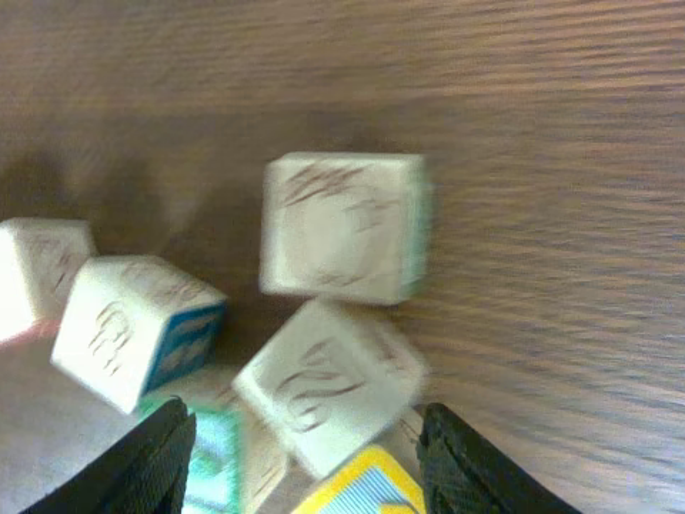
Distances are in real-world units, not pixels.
I'd like to know the distance between the point at (239, 303) and the point at (308, 457). Round it.
roughly 5 centimeters
How far from the camera would you say the point at (356, 349) is? Round it.
roughly 10 centimeters
How far does the point at (457, 343) lie from the point of view of this shot? Round it.
roughly 12 centimeters
Under 9 centimeters from the camera, the point at (387, 460)? (Y/N)
N
closest to cam between the point at (308, 457) and the point at (239, 303)?
the point at (308, 457)
Camera distance of the point at (552, 100)? Round it.
roughly 12 centimeters
Camera-to-point at (317, 314) range? Round it.
roughly 10 centimeters
